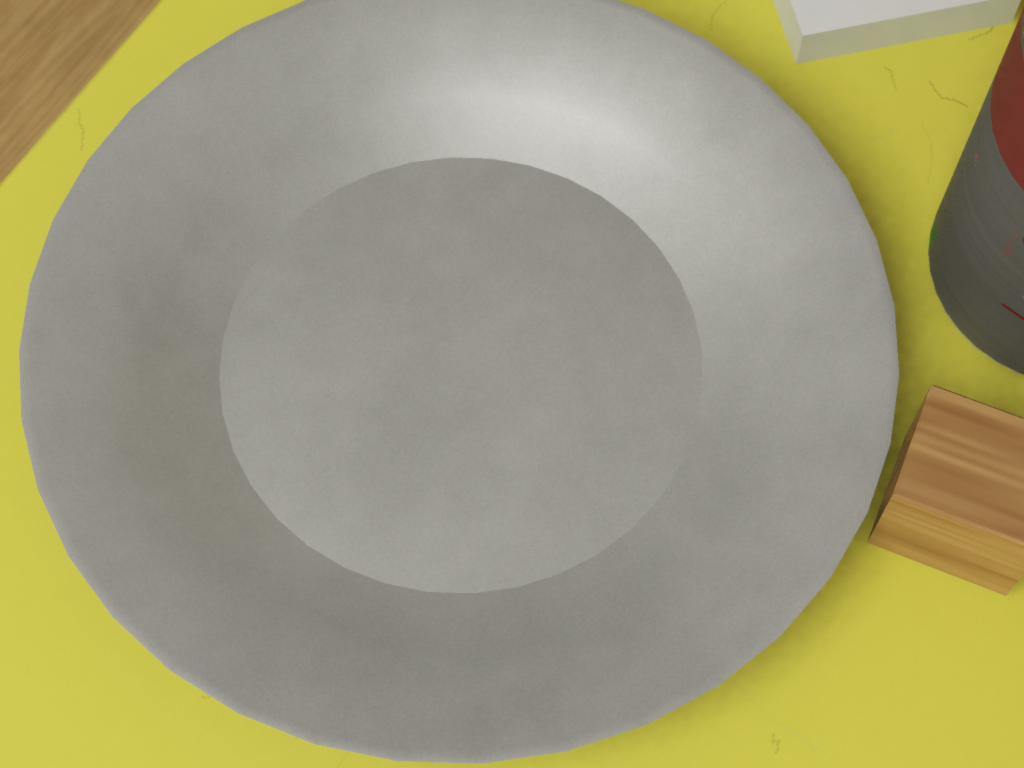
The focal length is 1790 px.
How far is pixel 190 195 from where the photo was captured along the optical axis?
49.2cm

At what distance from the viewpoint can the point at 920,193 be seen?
20.01 inches

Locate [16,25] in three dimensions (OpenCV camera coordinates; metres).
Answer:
(-0.437, -0.316, 1.581)

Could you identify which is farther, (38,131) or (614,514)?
(38,131)

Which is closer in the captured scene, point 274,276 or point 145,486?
point 145,486

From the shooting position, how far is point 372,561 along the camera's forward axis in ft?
1.499

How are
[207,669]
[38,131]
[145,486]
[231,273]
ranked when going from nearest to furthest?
1. [207,669]
2. [145,486]
3. [231,273]
4. [38,131]

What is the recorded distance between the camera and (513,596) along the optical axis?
452 mm

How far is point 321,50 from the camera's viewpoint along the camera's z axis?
0.506m

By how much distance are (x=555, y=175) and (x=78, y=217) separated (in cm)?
13.2

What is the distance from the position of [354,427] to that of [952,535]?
155mm

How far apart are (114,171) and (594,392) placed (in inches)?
5.62

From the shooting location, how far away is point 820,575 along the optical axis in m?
0.434

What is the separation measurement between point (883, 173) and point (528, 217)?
103 mm

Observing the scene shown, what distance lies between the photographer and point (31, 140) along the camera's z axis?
153.0 centimetres

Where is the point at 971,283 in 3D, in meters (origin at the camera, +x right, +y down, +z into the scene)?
(0.119, -0.026, 0.466)

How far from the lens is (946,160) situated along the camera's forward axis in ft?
1.683
